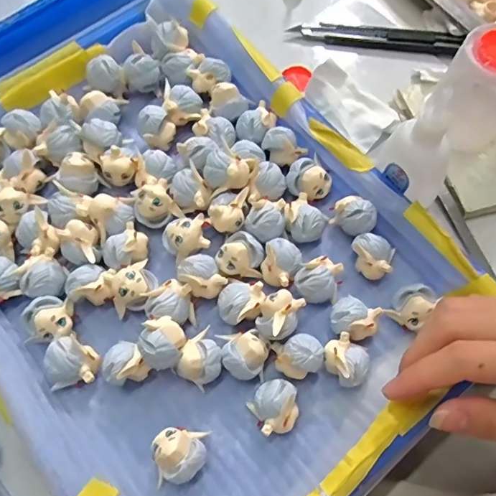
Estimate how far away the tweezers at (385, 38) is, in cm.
35.3
